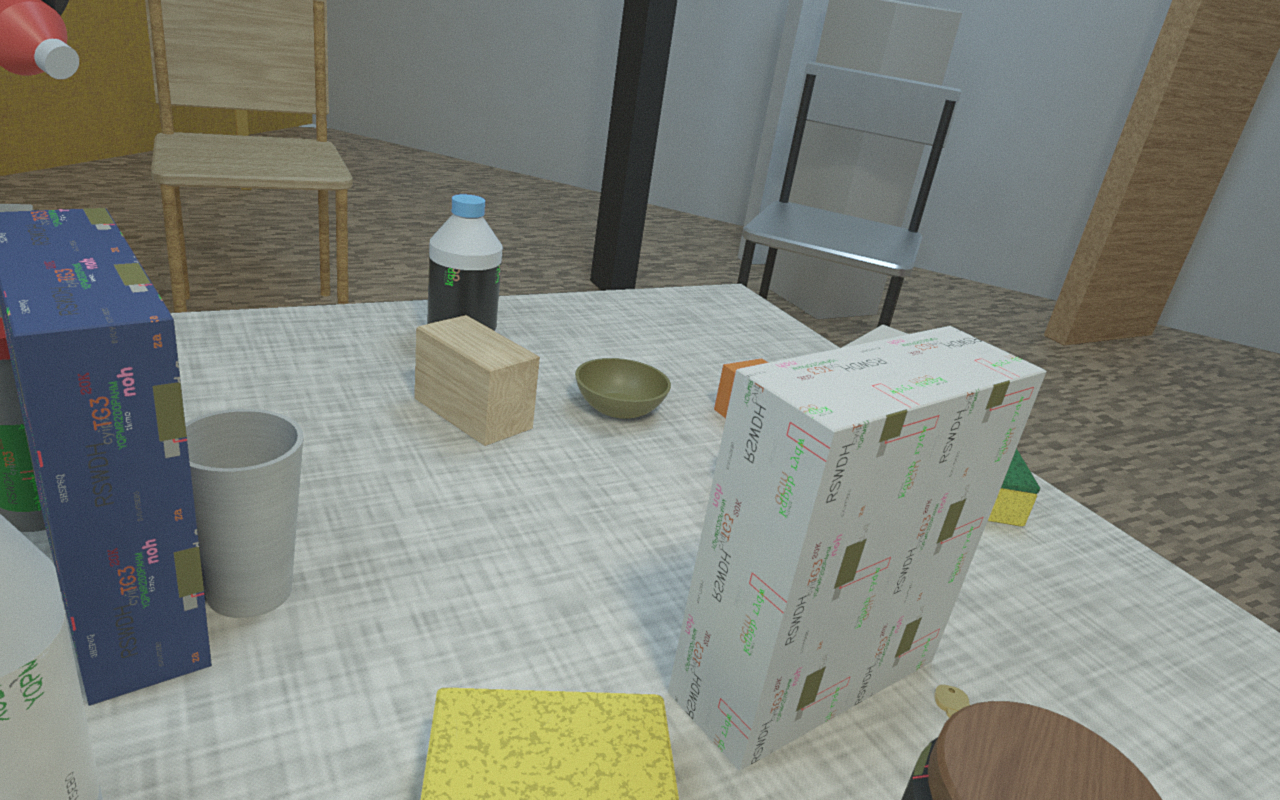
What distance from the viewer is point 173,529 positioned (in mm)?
412

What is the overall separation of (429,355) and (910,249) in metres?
1.849

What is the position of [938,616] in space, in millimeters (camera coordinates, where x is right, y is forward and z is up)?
(177, 515, -128)

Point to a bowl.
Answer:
(622, 386)

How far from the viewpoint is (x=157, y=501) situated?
1.316 feet

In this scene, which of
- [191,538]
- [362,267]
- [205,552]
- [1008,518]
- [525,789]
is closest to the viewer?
[525,789]

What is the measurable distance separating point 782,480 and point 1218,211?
12.353 ft

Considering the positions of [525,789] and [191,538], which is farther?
[191,538]

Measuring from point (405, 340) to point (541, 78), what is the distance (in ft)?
11.731

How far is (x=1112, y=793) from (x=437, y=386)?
21.65 inches

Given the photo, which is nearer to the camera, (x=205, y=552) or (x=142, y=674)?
(x=142, y=674)

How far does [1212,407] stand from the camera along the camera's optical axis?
285.5cm

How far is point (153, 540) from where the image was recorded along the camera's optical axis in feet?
1.340

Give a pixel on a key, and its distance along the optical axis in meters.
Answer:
[950, 699], 0.511 meters

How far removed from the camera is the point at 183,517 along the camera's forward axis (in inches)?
16.23

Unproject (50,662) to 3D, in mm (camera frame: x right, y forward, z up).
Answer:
(-218, 321, -97)

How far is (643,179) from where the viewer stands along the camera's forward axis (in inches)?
110.36

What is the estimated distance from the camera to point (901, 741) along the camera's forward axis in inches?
18.98

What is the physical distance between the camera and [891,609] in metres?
0.470
